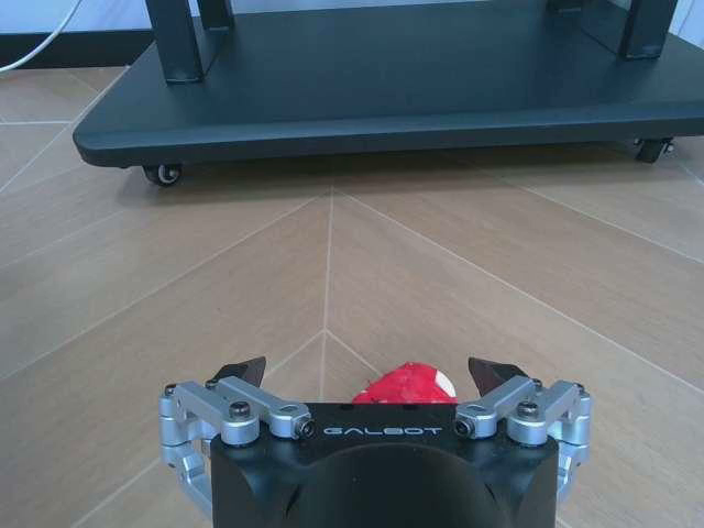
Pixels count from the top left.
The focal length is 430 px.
Q1. How far does pixel (21, 480) lie from the point of view of this shot? No need to be exact.
A1. 26 cm

Q2. Compare pixel (105, 319) with pixel (26, 431): which one is closer to the camera?
A2. Pixel (26, 431)

Q3. Can you tell me whether pixel (51, 283) or pixel (675, 449) is closer to the camera?
A3. Pixel (675, 449)

Q4. What's the z-distance of pixel (619, 333) from the camera? No need to be exact.
A4. 33 cm

Q5. the depth at pixel (475, 127)? No need to be exact.
A5. 41 cm

Q6. What is the direct line distance between pixel (475, 127) and pixel (619, 333)? No need to be exact.
A6. 22 cm

